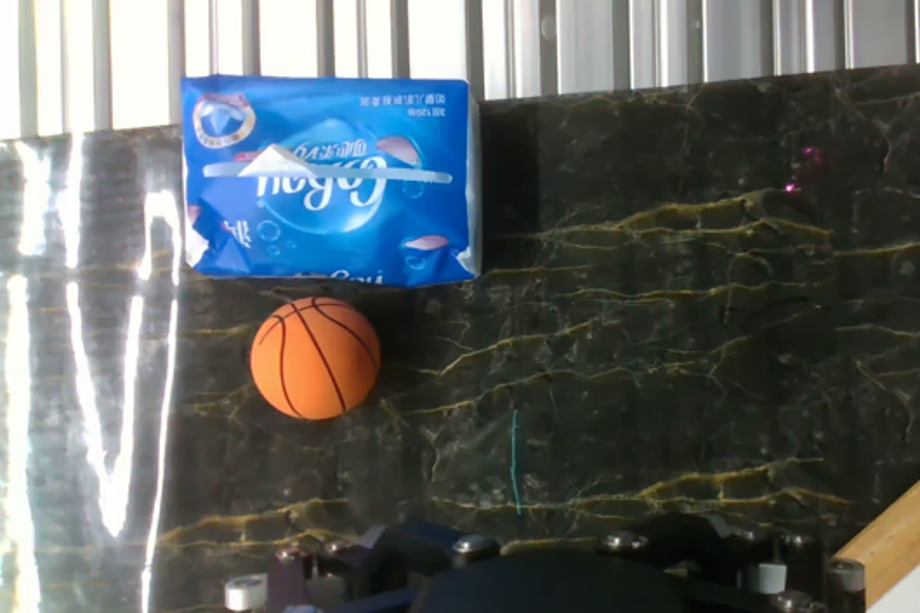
Turn the image a quarter turn counterclockwise. Which of the ball or the packet seen at <334, 158> would then be further right? the ball
Reading the photo row by row from the bottom, which of the packet seen at <334, 158> or the ball would you reach first? the ball
